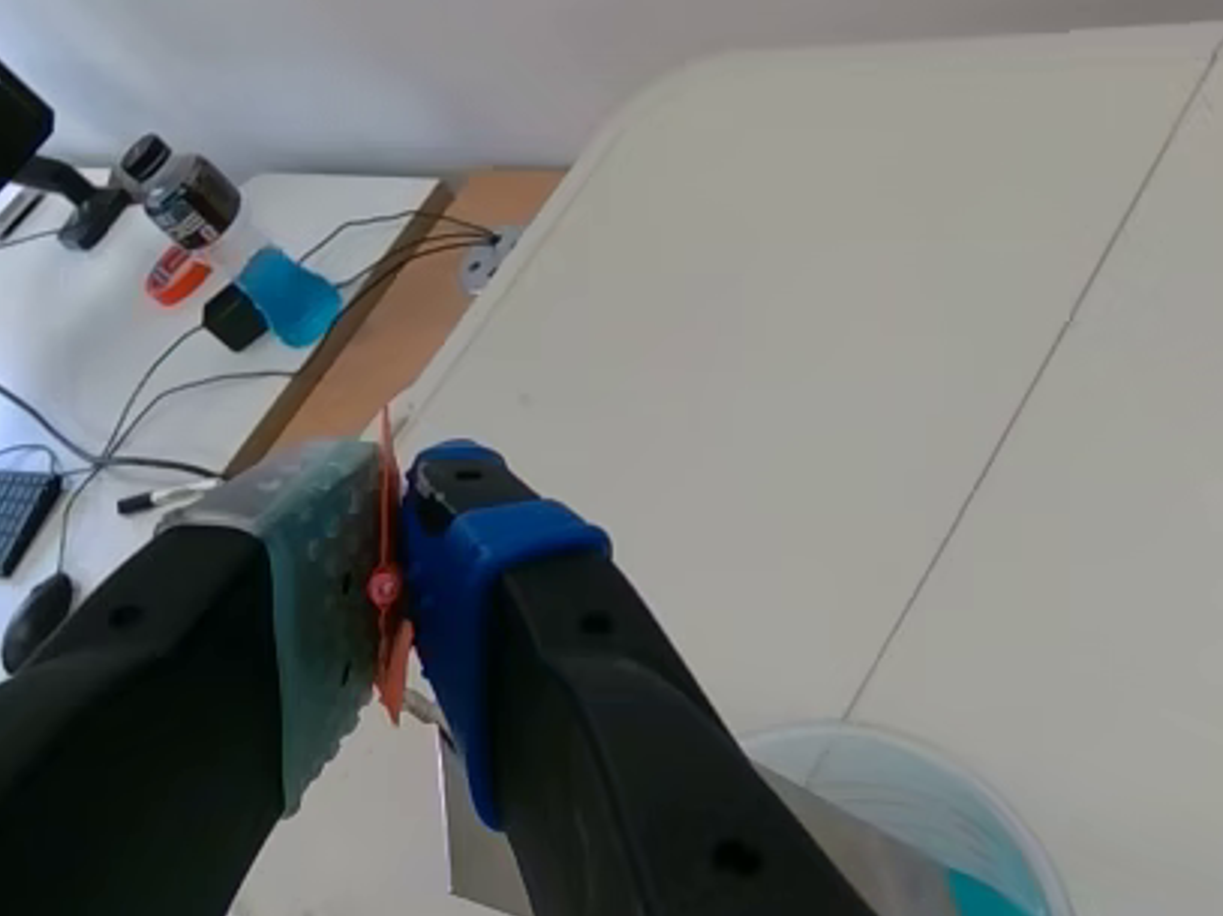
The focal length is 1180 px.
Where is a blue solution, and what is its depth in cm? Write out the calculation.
Position in the image: (295, 298)
Edge pixels: (253, 257), (327, 331)
Apparent span = sqrt((327 - 253)**2 + (331 - 257)**2) = 105 px
Real span ~ 9.2 cm
Depth = focal length * real span / apparent span = 1180 * 9.2 / 105 = 103.4 cm
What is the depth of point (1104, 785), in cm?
28.1
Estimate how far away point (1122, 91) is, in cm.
40.1
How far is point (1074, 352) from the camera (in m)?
0.35
